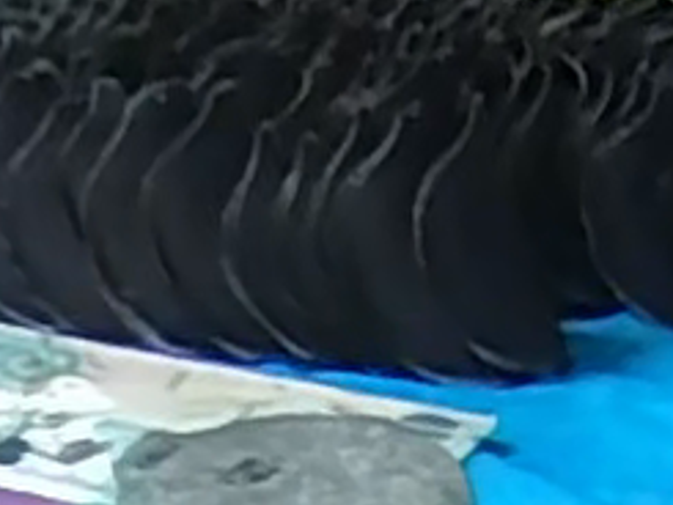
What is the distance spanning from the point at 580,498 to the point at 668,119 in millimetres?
344

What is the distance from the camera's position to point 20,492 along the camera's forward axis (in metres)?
0.776

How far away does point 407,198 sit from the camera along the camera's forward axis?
92.3cm

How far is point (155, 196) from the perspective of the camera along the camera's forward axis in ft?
3.085

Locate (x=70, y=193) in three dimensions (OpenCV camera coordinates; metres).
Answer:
(-0.139, -0.031, 0.962)

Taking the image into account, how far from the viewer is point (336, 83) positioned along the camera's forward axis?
3.452ft

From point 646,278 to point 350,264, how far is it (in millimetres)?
201

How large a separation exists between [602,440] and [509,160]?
206 millimetres

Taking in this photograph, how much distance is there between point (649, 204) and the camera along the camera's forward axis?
3.421ft

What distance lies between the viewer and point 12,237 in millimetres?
973

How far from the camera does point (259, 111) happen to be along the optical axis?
3.224 feet

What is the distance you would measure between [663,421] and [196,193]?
0.862ft

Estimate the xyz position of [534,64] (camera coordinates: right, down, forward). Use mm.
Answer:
(124, -118, 1143)

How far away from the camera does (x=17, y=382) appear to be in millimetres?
891

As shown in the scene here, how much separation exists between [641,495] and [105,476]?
23.3 cm

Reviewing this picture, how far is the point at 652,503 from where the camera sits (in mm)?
791

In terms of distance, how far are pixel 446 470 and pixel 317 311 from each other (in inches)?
5.83

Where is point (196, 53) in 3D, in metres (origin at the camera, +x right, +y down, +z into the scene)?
(-0.081, -0.116, 1.069)
